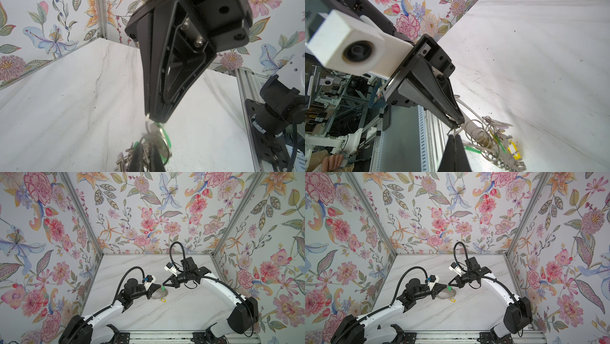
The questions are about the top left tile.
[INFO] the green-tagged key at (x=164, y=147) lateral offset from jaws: right 1.3 cm
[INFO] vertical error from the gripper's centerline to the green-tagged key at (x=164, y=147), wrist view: up 0.4 cm
